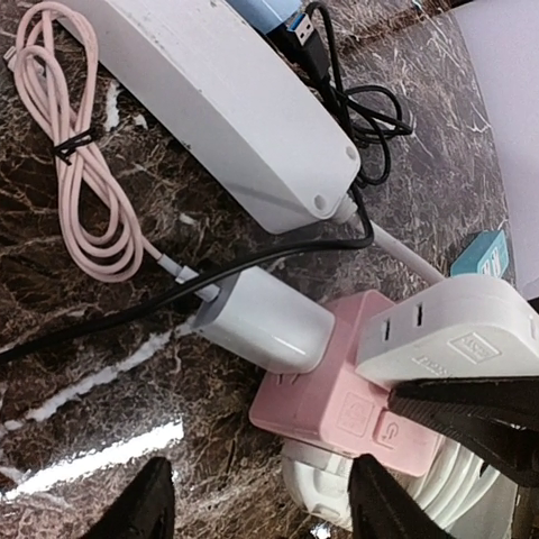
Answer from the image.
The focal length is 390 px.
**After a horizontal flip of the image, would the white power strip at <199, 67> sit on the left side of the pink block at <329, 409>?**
no

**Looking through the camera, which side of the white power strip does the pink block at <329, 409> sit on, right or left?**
right

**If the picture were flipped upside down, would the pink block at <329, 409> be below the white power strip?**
no

